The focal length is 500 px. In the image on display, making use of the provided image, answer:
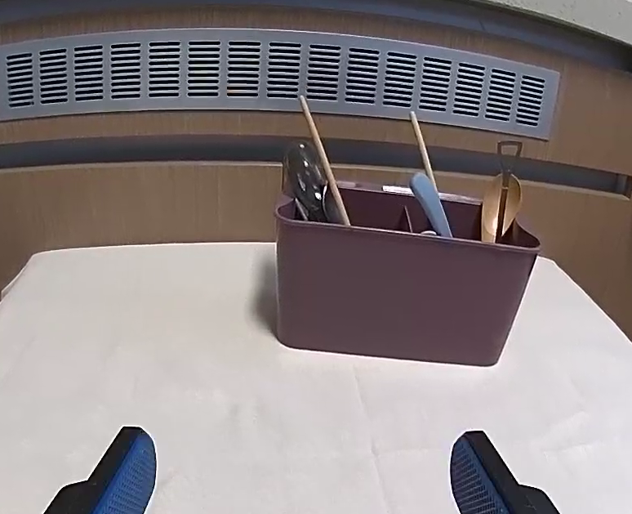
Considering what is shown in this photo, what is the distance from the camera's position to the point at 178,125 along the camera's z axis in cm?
46.7

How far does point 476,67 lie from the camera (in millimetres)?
476

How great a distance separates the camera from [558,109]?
503mm

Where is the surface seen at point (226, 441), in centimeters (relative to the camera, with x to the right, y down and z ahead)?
(-5.4, 11.1, 28.6)

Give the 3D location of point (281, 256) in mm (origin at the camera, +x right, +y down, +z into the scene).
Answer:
(-24, -1, 349)

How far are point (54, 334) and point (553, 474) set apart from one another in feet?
1.254

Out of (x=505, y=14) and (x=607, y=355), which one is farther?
(x=505, y=14)

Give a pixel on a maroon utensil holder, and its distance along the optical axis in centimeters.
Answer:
(400, 291), 34.8 centimeters

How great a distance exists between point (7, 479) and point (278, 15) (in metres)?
0.435

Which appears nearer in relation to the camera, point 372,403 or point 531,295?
point 372,403

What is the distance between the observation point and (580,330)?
0.431 m

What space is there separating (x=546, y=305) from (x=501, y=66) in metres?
0.251

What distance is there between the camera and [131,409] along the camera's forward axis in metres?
0.302

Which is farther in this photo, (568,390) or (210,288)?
(210,288)

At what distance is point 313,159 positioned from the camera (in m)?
0.390

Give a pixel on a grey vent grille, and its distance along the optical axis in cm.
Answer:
(274, 74), 45.9 cm

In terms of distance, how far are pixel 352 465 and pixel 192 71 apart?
371 millimetres

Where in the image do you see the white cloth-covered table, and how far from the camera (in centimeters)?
(216, 402), 31.7 centimeters

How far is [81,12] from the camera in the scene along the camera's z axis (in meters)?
0.404

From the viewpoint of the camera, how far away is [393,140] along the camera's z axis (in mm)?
501
